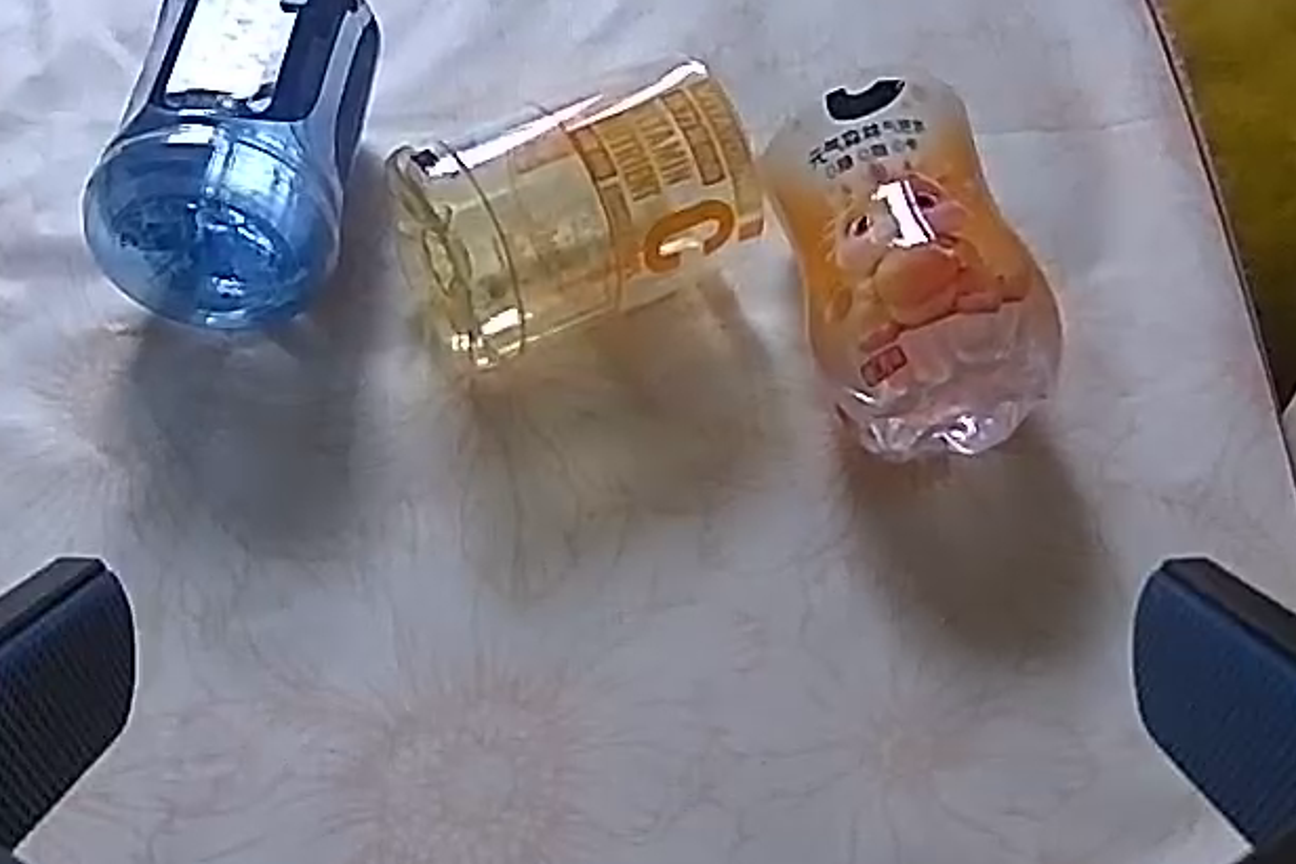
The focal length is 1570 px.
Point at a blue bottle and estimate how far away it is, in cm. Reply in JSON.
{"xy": [219, 177], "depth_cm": 36.6}
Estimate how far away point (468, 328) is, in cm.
37.9
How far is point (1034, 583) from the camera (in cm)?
35.8
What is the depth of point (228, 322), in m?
0.39
